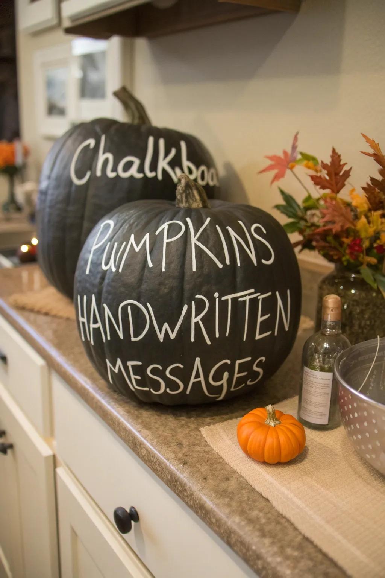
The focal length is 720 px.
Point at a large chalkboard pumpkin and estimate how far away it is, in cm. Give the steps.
Location: (187, 298)
Opposite edges: (76, 307), (299, 288)
Span in the image = √((299 − 76)² + (307 − 288)²) = 224 px
True span ≈ 28.3 cm
Depth = focal length × true span / span in the image = 720 × 28.3 / 224 = 91.0 cm
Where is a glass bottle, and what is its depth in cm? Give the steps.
Location: (322, 370)
Opposite edges: (315, 429), (331, 295)
Span in the image = √((331 − 315)² + (429 − 295)²) = 135 px
True span ≈ 16.7 cm
Depth = focal length × true span / span in the image = 720 × 16.7 / 135 = 89.1 cm
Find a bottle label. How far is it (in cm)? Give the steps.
Location: (316, 396)
Opposite edges: (315, 423), (317, 371)
Span in the image = √((317 − 315)² + (423 − 371)²) = 52 px
True span ≈ 6.4 cm
Depth = focal length × true span / span in the image = 720 × 6.4 / 52 = 88.6 cm
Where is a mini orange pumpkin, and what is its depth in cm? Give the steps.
Location: (270, 435)
Opposite edges: (237, 428), (305, 443)
Span in the image = √((305 − 237)² + (443 − 428)²) = 70 px
True span ≈ 8.0 cm
Depth = focal length × true span / span in the image = 720 × 8.0 / 70 = 82.3 cm
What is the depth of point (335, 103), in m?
1.12
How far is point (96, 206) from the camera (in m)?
1.19
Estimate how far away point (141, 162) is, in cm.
117.3
